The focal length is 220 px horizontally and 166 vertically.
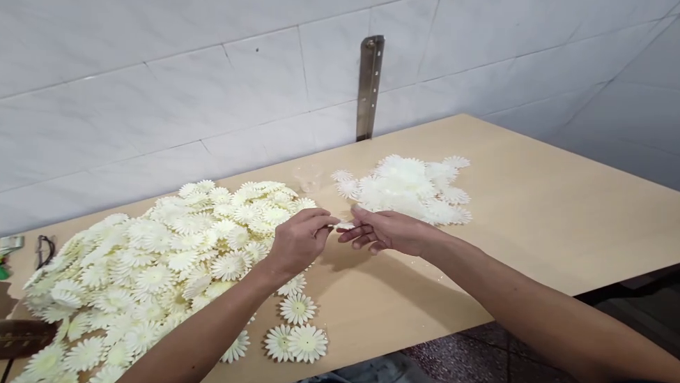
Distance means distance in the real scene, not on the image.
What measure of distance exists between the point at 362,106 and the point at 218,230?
576 millimetres

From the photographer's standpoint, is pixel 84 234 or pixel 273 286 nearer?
pixel 273 286

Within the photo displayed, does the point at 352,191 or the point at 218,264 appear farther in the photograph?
the point at 352,191

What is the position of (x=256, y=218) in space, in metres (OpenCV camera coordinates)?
(-0.174, 0.075, 0.426)

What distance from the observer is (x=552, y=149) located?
2.223 feet

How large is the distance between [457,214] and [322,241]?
304 millimetres

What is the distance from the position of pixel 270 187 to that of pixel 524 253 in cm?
50.0

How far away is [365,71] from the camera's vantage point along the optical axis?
60.3 centimetres

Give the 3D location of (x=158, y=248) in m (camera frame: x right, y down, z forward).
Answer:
(-0.309, 0.127, 0.302)

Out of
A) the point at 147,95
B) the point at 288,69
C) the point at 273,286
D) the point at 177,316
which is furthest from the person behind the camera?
the point at 288,69

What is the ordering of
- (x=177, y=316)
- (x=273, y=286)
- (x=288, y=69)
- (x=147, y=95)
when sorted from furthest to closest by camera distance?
(x=288, y=69) > (x=147, y=95) > (x=177, y=316) > (x=273, y=286)

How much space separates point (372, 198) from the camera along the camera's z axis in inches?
19.35

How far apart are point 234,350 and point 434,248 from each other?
1.156 ft

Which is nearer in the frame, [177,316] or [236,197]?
[177,316]

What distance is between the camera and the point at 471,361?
856mm

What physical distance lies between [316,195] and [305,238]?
0.884ft

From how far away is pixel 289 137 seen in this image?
638 millimetres

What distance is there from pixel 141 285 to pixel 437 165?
27.60 inches

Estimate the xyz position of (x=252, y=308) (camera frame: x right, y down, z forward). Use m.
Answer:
(-0.112, 0.203, 0.245)

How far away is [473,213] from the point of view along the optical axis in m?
0.50

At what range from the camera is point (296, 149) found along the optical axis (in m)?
0.68

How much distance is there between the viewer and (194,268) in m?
0.30

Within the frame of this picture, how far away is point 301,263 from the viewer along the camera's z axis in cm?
27.8
